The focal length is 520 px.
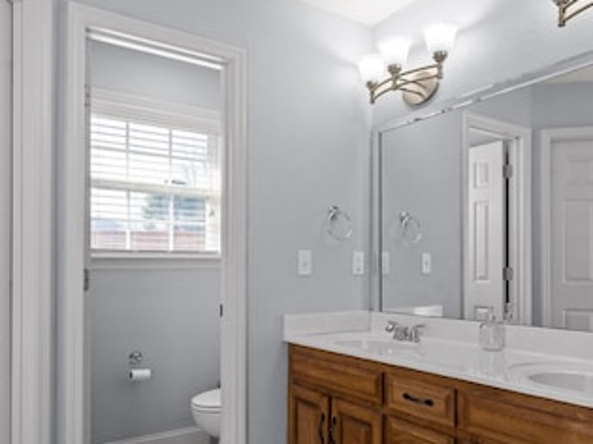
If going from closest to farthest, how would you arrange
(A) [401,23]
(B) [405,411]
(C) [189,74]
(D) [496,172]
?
(B) [405,411], (D) [496,172], (A) [401,23], (C) [189,74]

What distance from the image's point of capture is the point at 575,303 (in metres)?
1.84

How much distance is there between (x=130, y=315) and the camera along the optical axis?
10.0 ft

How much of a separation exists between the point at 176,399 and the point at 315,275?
1332 mm

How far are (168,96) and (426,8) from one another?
1.63 metres

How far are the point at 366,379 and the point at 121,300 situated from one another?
5.56 feet

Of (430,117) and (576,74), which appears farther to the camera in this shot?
(430,117)

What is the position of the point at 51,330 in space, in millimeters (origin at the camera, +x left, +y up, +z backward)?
(880, -397, -1858)

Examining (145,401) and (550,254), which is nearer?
(550,254)

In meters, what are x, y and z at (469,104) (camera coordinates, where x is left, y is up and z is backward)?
(-0.75, 0.50, -2.31)

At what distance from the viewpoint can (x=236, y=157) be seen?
2.36m

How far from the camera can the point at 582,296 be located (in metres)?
1.82

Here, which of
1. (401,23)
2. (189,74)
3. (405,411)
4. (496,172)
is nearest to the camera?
(405,411)

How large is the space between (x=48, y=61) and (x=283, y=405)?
1.73 meters

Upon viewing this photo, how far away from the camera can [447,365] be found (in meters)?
1.66

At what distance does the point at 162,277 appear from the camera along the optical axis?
320cm

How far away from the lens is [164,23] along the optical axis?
2.28 meters

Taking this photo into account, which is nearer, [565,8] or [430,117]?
[565,8]

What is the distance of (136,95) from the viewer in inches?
127

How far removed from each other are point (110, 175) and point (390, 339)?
190cm

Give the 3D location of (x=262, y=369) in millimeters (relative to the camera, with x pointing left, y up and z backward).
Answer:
(156, -695, -2361)

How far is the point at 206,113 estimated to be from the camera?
11.4 ft

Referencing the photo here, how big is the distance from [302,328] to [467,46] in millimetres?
1472
